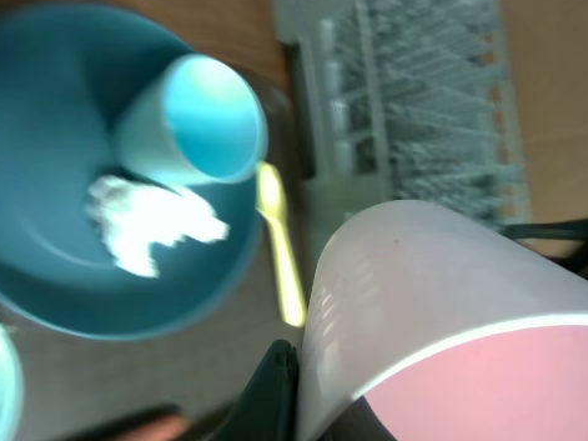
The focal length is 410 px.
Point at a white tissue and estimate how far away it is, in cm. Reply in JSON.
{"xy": [145, 215], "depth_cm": 26.3}
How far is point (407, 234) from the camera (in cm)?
10.5
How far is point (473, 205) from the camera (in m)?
0.756
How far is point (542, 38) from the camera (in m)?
0.760
